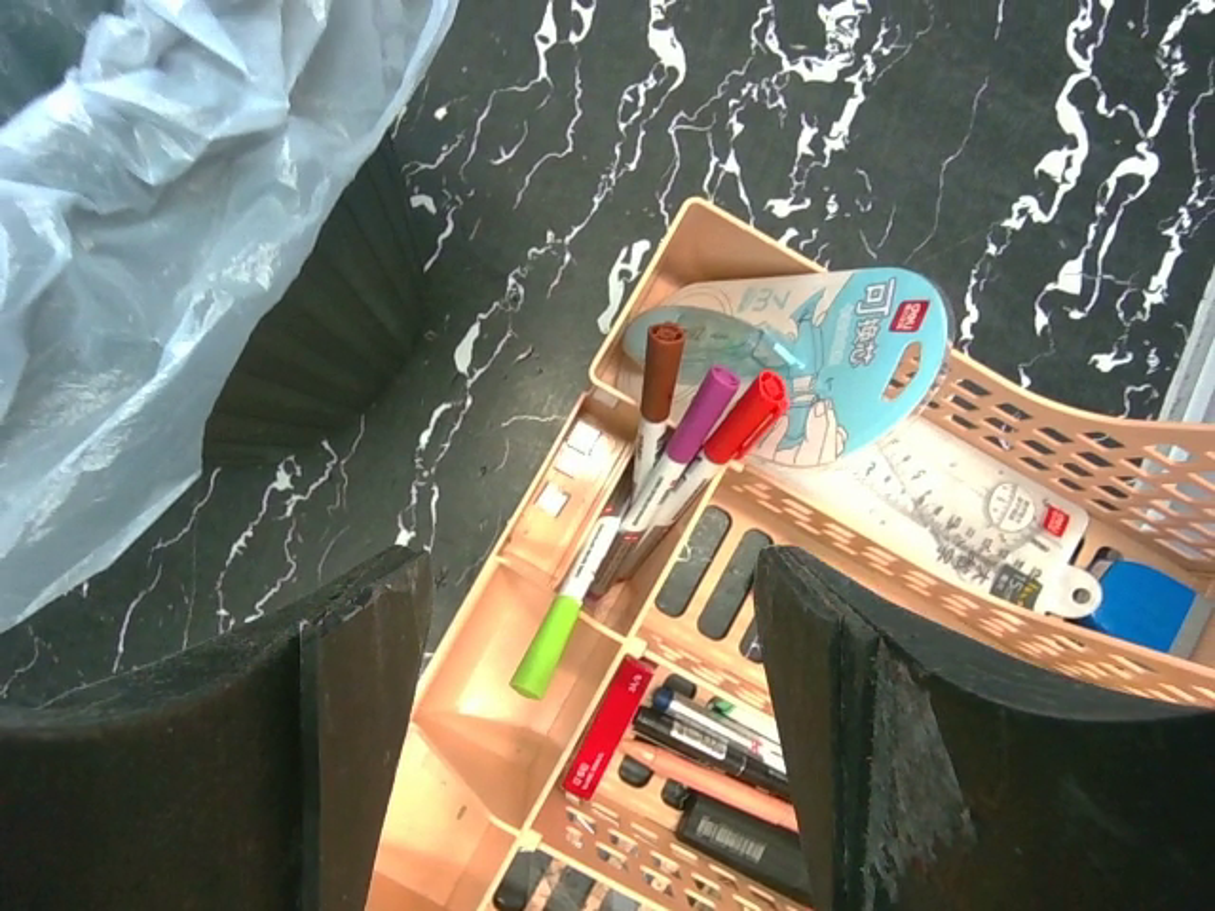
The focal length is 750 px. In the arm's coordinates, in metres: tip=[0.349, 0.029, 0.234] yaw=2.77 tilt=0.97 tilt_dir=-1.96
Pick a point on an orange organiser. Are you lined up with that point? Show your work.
Orange organiser: at (498, 655)
Going straight down, the gripper lands at: (567, 538)
Gap right in the image ~ -0.031 m
Gap up in the image ~ -0.052 m
Image right, in the arm's axes = (cos(yaw), sin(yaw)) = (cos(2.77), sin(2.77)) = (-0.932, 0.363)
Image up, in the arm's axes = (-sin(yaw), cos(yaw)) = (-0.363, -0.932)
Move = gap right * image right + gap up * image up = -0.031 * (-0.932, 0.363) + (-0.052) * (-0.363, -0.932) = (0.048, 0.037) m
Goal = tip + move = (0.349, 0.029) + (0.048, 0.037) = (0.397, 0.066) m
Length of the move = sqrt(0.048**2 + 0.037**2) = 0.061 m
Lined up (within 0.02 m)? 0.061 >= 0.02, so no
